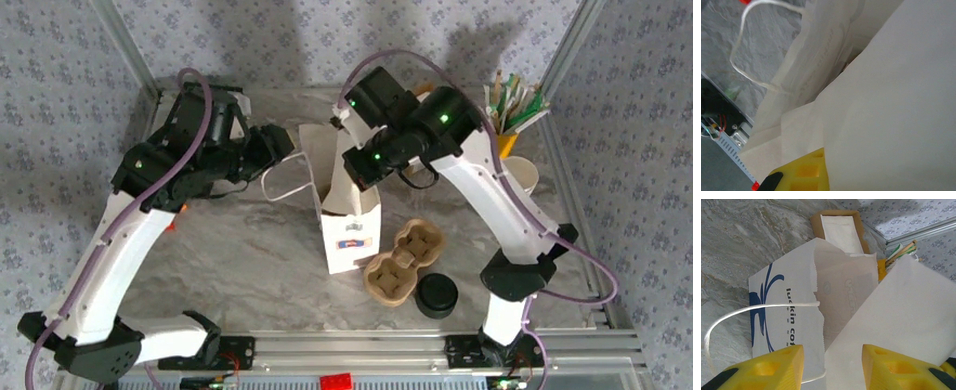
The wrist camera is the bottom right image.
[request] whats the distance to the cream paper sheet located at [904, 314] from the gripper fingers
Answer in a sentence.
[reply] It's 0.119 meters.
